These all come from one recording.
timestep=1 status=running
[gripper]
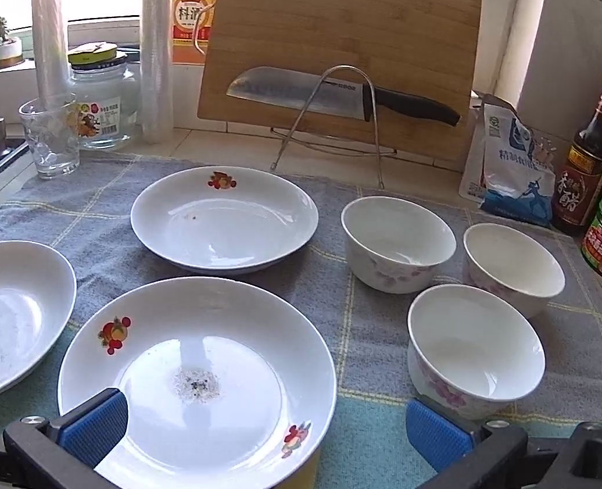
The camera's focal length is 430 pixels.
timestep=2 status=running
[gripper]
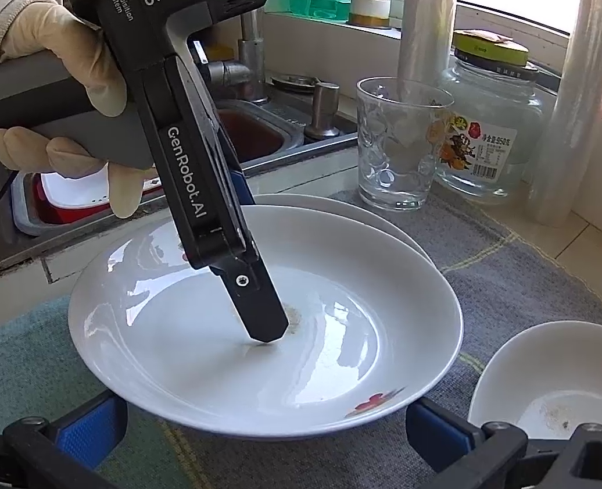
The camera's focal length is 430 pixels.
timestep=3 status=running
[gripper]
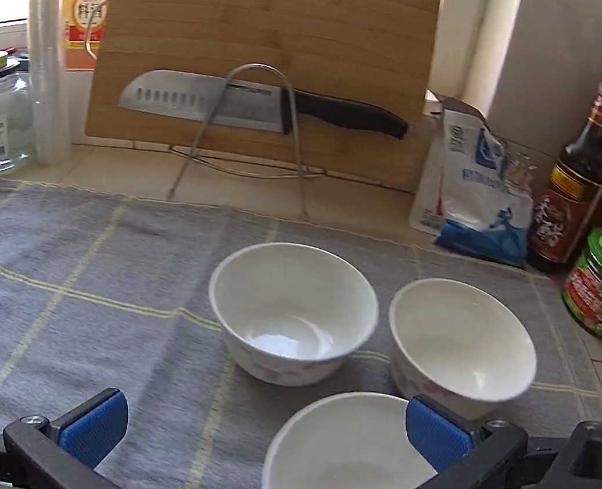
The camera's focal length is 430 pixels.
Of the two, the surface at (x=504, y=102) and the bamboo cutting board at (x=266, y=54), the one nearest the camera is the bamboo cutting board at (x=266, y=54).
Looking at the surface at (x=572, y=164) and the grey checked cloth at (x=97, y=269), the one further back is the surface at (x=572, y=164).
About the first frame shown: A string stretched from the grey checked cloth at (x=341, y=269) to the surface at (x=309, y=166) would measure 0.217 meters.
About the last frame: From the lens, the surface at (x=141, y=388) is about 0.251 meters away.
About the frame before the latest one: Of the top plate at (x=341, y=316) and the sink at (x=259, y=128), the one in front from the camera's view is the top plate.
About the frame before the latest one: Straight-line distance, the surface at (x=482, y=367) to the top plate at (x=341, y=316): 0.112 meters.
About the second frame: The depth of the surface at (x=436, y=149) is 0.326 meters.
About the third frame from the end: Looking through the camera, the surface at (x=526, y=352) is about 0.290 meters away.
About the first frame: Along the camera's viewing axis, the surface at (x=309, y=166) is 0.585 meters out.
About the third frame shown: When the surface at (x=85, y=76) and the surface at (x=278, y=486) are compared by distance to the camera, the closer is the surface at (x=278, y=486).
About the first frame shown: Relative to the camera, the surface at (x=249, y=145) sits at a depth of 0.624 meters.
